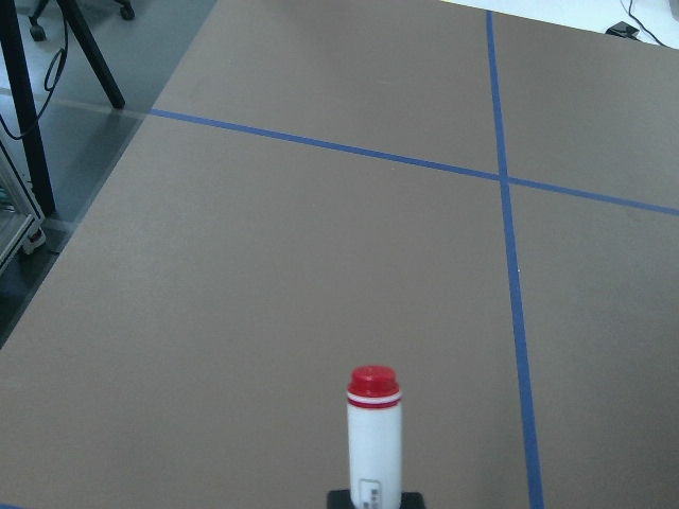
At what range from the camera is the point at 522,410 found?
38.8 cm

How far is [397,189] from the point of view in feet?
1.701

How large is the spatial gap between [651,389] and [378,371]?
0.365m

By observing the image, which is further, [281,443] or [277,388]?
[277,388]

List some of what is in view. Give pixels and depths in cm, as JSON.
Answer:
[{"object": "red pen", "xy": [373, 441], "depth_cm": 15.4}]

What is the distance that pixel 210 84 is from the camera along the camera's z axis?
0.585 m

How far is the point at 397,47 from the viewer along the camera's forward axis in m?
0.683

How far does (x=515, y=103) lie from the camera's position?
637 mm

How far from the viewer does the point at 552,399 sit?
1.305 feet

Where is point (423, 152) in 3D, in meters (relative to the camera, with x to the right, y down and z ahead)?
(0.095, -0.118, 0.558)

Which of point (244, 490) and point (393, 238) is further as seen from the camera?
point (393, 238)

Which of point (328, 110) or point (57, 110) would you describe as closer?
point (328, 110)

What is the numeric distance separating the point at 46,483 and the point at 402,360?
0.265 meters

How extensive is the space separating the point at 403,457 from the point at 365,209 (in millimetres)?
239

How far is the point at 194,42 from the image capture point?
632 mm

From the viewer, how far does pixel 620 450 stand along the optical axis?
1.242ft

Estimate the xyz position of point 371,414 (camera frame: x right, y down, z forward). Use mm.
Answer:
(10, 49, 153)

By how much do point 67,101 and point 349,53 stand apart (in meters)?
1.540
